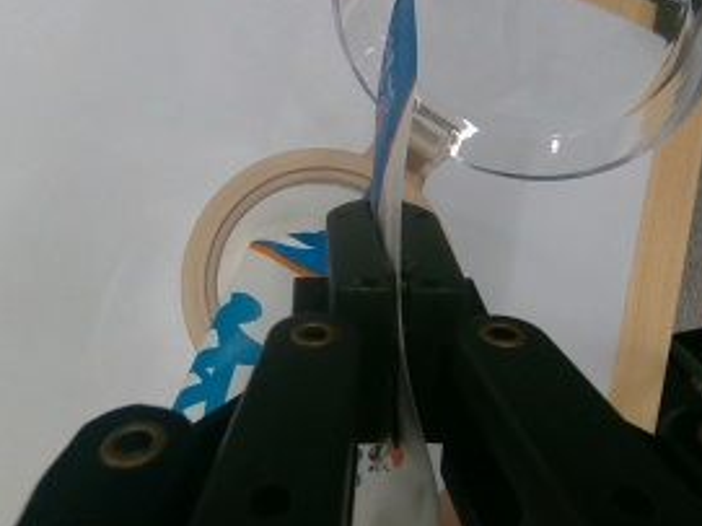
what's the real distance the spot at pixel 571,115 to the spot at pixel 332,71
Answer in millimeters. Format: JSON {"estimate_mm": 127}
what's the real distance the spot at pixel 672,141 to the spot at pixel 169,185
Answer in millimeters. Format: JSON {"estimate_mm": 276}
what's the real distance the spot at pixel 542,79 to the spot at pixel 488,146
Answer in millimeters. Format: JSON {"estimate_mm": 170}
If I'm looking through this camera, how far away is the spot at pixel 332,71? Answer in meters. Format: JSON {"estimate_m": 0.272}
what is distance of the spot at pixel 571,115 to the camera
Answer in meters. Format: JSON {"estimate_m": 0.295}
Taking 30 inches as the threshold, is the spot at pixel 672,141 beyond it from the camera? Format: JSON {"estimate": false}
